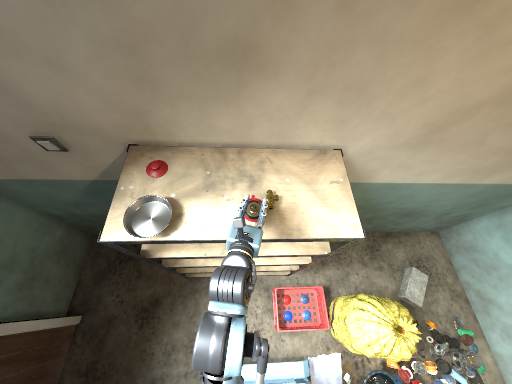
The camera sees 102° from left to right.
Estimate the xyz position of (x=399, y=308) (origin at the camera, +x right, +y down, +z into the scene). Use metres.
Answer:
(0.969, 0.787, 1.400)

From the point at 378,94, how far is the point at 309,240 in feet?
1.76

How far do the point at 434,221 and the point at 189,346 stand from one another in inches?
92.31

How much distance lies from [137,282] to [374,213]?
204.9 centimetres

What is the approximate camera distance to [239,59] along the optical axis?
56.3 centimetres

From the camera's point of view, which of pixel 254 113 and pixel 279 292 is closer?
pixel 254 113

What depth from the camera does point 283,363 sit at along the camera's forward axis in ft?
4.79

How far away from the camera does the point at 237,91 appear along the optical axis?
0.65 meters

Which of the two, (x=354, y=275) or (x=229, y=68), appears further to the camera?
(x=354, y=275)

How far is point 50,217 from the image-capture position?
1.49m

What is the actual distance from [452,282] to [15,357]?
3306 mm

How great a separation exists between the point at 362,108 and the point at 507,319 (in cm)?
224.3

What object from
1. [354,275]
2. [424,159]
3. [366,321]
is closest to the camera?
[424,159]

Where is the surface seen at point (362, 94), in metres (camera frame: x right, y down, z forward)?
(0.346, -0.317, 0.673)

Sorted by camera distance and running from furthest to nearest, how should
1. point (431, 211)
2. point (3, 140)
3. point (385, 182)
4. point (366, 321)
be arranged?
point (431, 211), point (366, 321), point (385, 182), point (3, 140)

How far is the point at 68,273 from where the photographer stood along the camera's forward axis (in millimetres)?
1648

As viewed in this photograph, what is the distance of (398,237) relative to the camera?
83.89 inches

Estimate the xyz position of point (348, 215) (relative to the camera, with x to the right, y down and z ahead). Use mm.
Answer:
(344, 87, 771)

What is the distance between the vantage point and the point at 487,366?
5.491ft

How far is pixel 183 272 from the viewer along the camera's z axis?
4.803 ft

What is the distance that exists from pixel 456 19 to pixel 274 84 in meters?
0.45

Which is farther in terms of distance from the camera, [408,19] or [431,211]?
[431,211]

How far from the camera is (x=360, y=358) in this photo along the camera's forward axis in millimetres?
1637
